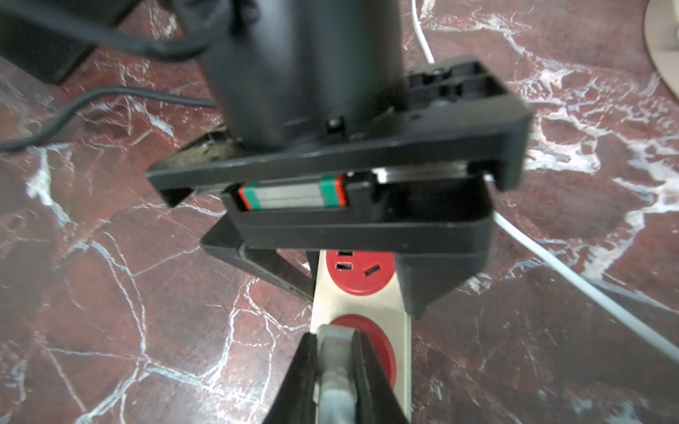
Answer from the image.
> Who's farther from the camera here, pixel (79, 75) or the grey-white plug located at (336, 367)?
Pixel (79, 75) lies farther out.
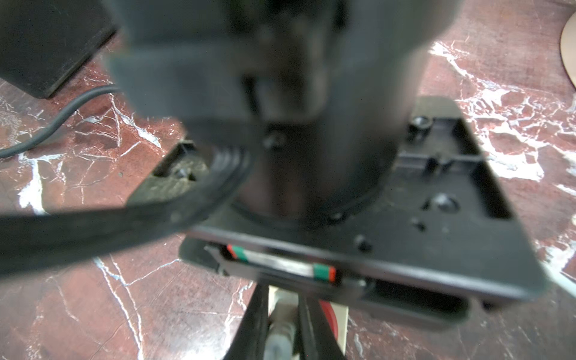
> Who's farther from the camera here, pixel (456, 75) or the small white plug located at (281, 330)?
Pixel (456, 75) lies farther out.
